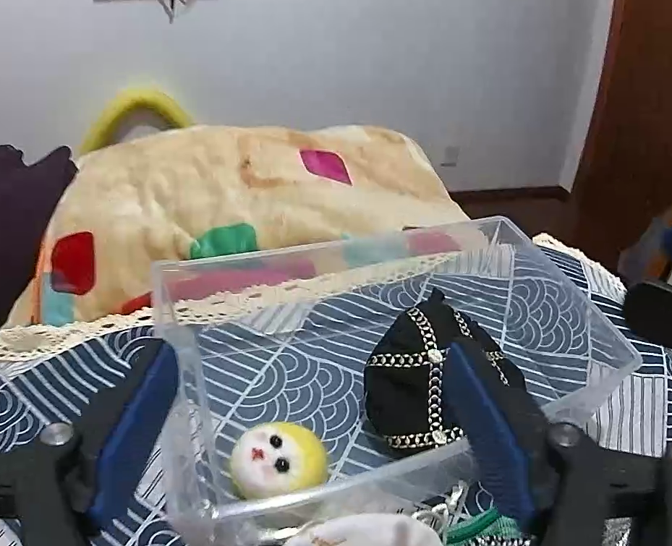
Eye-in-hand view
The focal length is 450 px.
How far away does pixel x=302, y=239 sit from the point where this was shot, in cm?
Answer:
59.8 cm.
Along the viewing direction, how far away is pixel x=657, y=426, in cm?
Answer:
25.0 cm.
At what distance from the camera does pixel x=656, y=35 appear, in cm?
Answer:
146.3 cm.
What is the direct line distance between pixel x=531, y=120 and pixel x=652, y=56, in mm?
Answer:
738 mm.
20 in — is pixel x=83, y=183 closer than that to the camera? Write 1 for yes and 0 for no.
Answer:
0
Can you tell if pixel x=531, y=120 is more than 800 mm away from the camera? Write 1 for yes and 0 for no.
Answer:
1
